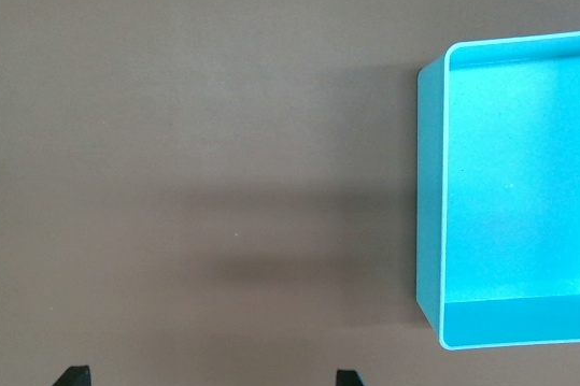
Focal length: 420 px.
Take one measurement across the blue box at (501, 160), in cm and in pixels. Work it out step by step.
Physical span ~ 32.0 cm
Edge pixels: (501, 40), (501, 345)
Span in pixels = 345 - 40 = 305 px
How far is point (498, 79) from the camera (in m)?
0.490
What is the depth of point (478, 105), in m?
0.497
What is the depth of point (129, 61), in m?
0.503
